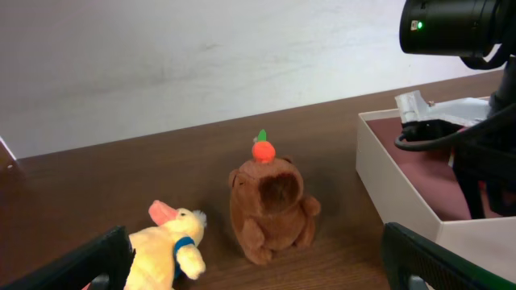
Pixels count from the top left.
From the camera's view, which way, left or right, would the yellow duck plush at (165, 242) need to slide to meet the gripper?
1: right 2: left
1
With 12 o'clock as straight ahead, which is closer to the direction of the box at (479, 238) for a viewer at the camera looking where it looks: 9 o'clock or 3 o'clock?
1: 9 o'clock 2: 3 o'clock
2
